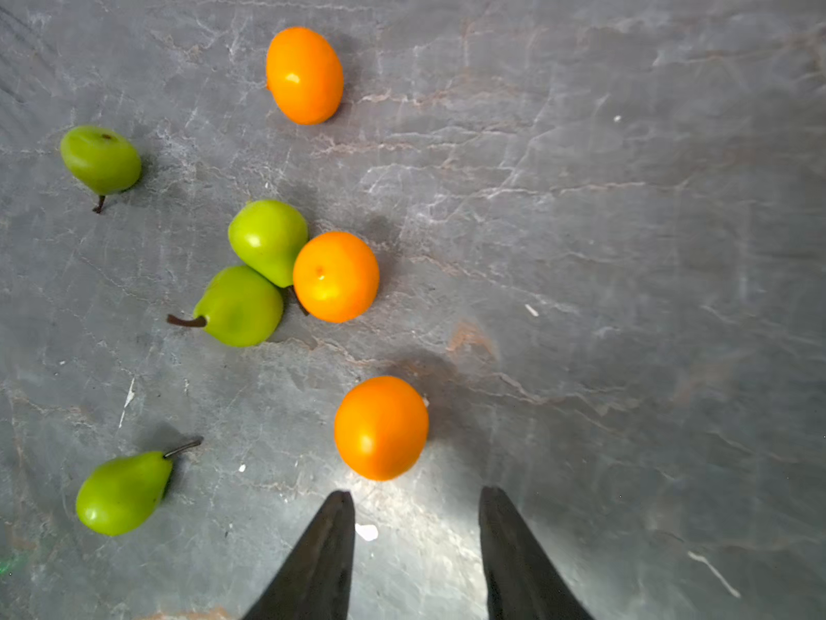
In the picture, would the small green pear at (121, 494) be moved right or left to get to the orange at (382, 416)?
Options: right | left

right

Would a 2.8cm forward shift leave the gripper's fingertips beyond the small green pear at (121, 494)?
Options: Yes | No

No

